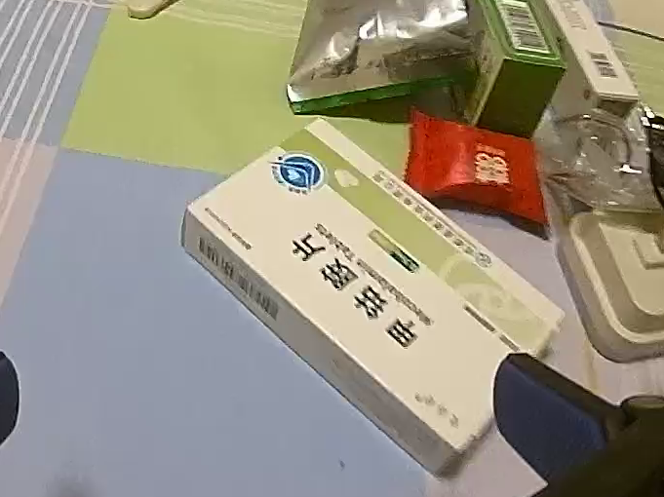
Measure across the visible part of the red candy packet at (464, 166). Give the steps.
Actual size ≈ 5.7 cm
Edge pixels: (407, 152), (539, 186)
Size in pixels = sqrt((539 - 407)^2 + (186 - 152)^2) = 136 px
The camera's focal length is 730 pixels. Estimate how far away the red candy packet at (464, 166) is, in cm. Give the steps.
Distance from the camera = focal length * actual size / size in pixels = 730 * 5.7 / 136 = 30.6 cm
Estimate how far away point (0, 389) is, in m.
0.125
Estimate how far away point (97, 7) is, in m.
0.343
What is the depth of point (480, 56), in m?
0.294
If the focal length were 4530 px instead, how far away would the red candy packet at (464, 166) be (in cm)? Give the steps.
Distance from the camera = focal length * actual size / size in pixels = 4530 * 5.7 / 136 = 189.9 cm
